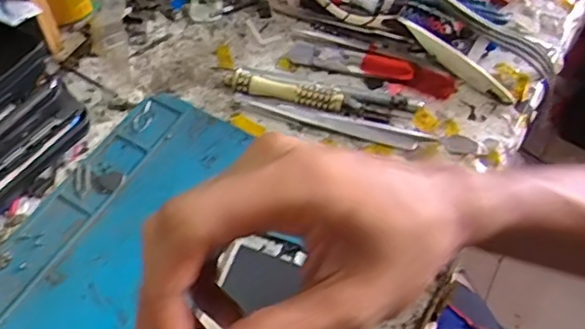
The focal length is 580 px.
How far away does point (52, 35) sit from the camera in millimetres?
412

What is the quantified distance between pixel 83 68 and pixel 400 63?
0.234 metres

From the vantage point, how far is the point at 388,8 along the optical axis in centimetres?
44.8

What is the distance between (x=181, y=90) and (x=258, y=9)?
0.101m

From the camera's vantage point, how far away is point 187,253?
0.159 metres

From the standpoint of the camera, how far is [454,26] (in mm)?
430

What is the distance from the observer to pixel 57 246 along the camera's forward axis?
1.094 feet

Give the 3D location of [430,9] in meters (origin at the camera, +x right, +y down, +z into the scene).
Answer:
(0.104, -0.117, 0.437)

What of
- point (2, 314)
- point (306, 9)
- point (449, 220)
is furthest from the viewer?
point (306, 9)

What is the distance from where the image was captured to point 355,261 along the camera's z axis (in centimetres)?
18.8

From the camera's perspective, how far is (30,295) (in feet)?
1.042

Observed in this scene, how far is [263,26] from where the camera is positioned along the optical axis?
453 millimetres

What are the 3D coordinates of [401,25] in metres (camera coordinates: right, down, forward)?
(0.080, -0.103, 0.428)

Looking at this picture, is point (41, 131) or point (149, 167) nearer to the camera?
point (41, 131)

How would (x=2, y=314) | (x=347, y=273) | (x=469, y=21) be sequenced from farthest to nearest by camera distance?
(x=469, y=21)
(x=2, y=314)
(x=347, y=273)

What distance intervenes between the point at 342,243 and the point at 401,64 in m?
0.269

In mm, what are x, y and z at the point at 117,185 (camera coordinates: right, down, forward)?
(-111, 13, 360)

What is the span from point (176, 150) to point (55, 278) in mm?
109

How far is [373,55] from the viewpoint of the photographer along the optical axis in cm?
43.0

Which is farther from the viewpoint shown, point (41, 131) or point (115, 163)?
point (115, 163)

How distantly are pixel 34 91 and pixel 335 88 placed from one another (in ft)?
0.640

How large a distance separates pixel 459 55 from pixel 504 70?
0.041 metres

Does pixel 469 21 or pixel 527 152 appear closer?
pixel 469 21
